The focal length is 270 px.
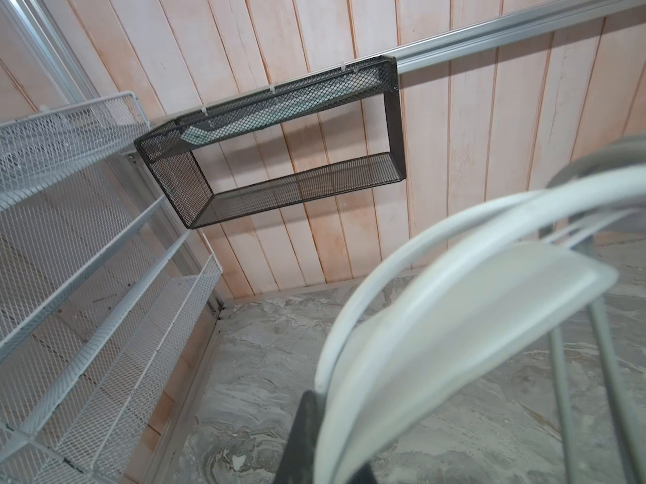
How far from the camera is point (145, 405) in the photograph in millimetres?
321

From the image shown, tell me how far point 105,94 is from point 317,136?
0.354m

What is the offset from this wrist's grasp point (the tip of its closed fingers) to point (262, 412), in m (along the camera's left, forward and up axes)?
(0.096, 0.338, -0.203)

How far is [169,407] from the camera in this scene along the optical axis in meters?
0.514

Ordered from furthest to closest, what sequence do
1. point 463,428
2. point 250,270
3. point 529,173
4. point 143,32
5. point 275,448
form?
point 250,270 > point 529,173 > point 143,32 > point 275,448 > point 463,428

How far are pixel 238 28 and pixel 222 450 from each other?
0.589 metres

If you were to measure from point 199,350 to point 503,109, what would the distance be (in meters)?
0.736

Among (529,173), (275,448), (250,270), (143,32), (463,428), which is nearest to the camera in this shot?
(463,428)

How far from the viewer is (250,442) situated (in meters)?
0.401

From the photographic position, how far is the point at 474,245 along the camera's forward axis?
5.9cm

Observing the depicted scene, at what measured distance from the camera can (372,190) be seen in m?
0.536

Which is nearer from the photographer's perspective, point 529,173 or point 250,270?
point 529,173

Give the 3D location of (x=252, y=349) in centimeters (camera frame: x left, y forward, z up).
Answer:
(13.9, 53.1, -20.0)

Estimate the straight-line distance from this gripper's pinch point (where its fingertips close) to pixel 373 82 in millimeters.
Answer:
326

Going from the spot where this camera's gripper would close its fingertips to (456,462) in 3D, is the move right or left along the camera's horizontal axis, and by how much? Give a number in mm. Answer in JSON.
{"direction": "right", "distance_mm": 164}

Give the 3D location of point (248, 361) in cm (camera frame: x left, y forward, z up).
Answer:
(14.2, 51.3, -21.4)

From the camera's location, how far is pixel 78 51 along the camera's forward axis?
1.399ft

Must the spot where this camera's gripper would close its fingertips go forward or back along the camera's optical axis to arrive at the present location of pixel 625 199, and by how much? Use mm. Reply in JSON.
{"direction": "back", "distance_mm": 34}

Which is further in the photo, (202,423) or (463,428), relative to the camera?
(202,423)

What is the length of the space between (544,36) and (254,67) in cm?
43.4

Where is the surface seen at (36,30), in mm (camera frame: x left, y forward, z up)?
(402, 389, 279)

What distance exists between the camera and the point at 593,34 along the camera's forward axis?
403mm

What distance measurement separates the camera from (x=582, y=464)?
0.975 feet

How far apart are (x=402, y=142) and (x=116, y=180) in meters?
0.475

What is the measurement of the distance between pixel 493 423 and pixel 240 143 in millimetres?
556

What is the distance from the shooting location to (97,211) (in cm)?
43.1
